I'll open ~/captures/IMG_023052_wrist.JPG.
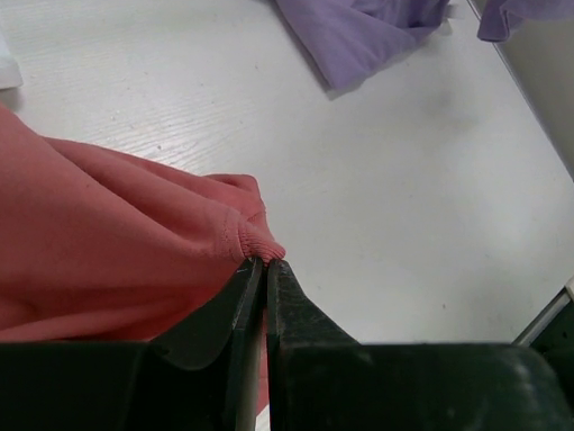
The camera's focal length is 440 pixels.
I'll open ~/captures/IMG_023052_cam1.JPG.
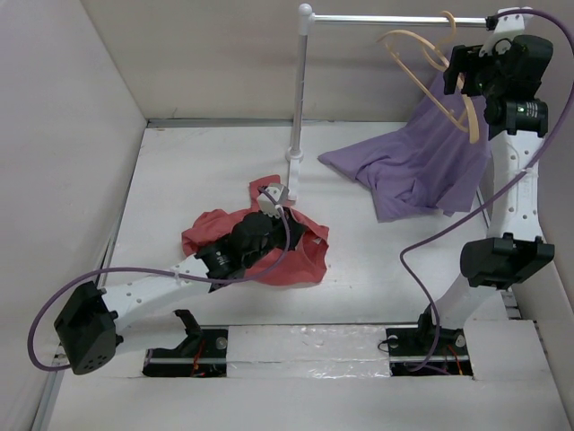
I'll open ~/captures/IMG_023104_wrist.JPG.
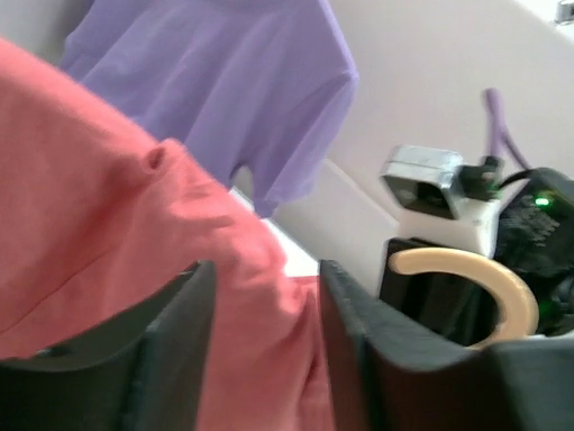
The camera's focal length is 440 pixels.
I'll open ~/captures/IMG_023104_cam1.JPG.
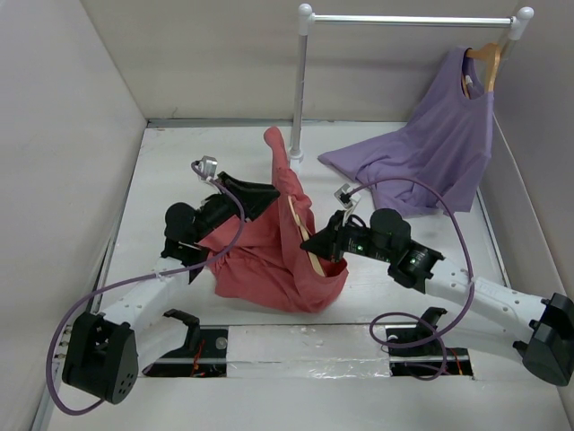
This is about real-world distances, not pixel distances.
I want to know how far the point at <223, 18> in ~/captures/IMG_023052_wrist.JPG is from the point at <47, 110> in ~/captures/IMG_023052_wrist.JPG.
17.8 cm
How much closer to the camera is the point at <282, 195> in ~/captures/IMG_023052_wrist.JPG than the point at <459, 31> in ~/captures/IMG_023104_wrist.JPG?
31.7 cm
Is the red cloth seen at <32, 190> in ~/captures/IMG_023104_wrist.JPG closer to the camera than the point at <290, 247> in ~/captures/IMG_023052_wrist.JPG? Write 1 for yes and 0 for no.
1
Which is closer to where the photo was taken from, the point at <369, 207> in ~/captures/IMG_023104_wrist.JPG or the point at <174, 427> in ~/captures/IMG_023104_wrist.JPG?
the point at <174, 427> in ~/captures/IMG_023104_wrist.JPG
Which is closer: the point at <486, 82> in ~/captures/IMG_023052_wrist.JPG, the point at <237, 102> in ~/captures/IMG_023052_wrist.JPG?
the point at <237, 102> in ~/captures/IMG_023052_wrist.JPG
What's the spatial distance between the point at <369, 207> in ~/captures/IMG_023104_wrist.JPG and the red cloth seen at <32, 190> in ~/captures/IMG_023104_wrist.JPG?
69.8 cm
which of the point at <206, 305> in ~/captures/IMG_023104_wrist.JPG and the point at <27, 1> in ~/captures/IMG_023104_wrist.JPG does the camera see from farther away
the point at <27, 1> in ~/captures/IMG_023104_wrist.JPG
